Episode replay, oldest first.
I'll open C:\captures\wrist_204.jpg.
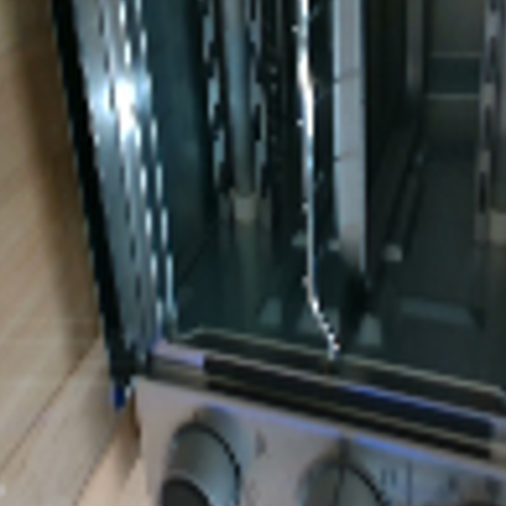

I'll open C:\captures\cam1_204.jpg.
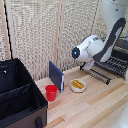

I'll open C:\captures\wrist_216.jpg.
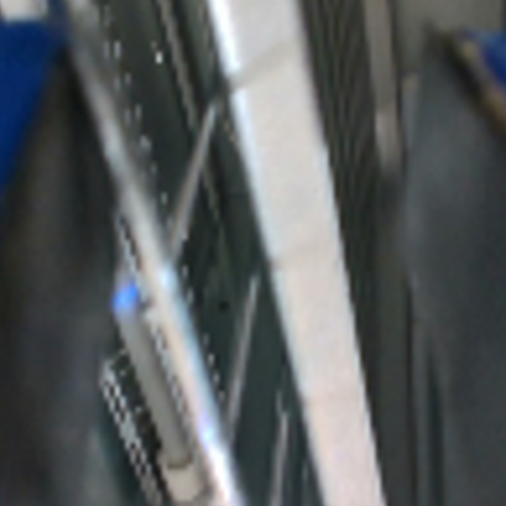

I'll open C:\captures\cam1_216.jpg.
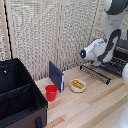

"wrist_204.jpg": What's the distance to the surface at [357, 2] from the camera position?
0.238 m
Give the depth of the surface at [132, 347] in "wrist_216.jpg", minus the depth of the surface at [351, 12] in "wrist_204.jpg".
-0.038 m
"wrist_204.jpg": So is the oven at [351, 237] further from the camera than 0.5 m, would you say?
no
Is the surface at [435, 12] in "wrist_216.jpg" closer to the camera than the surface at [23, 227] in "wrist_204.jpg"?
no
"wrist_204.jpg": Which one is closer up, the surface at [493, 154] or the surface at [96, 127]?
the surface at [96, 127]
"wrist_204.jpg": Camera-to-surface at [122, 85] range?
0.255 m
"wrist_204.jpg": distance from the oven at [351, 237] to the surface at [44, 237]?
0.125 m
